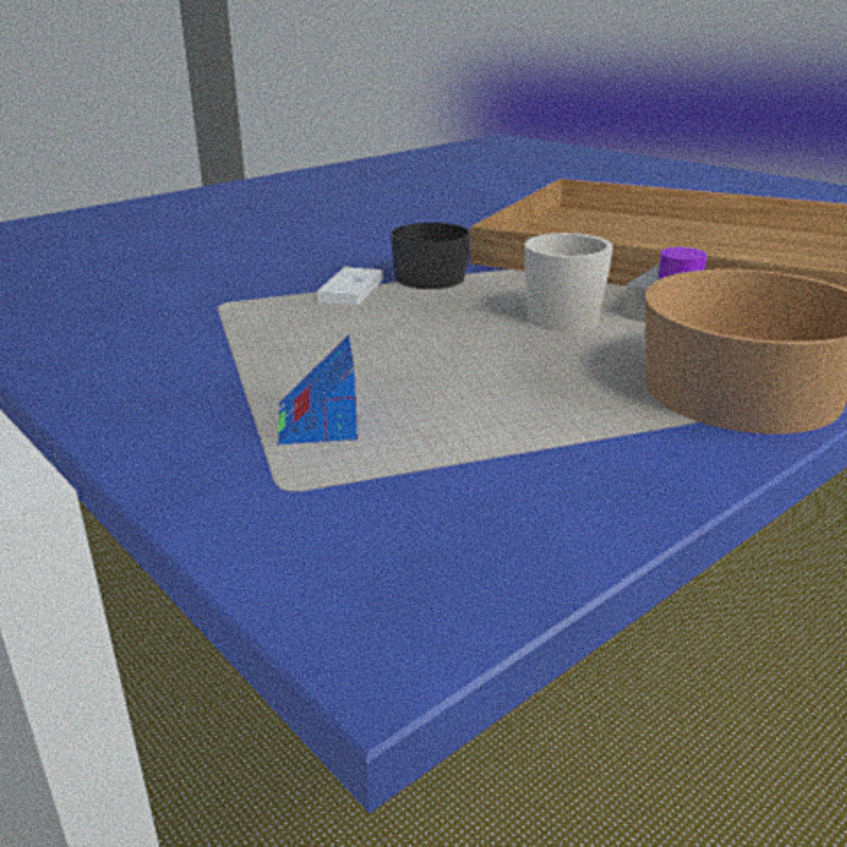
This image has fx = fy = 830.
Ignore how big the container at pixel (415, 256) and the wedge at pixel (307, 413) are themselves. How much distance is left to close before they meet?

about 206 mm

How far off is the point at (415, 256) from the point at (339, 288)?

about 68 mm

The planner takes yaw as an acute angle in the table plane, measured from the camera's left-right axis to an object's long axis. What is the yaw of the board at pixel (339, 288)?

about 75°

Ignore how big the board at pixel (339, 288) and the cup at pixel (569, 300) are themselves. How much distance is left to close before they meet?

about 133 mm

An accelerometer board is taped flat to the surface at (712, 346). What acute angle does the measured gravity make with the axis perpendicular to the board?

about 84°

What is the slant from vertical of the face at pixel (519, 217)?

about 1°

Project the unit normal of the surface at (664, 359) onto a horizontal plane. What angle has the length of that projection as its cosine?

about 7°

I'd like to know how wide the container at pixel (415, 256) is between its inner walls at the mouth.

about 64 mm

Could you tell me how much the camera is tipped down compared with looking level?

about 28°

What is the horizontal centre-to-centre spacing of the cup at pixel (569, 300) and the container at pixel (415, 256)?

about 142 mm

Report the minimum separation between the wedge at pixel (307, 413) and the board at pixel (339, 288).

about 168 mm

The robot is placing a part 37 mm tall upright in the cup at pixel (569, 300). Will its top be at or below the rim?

yep

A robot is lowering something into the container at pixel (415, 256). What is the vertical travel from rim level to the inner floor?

about 36 mm

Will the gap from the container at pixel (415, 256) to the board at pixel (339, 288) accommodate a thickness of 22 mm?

nope

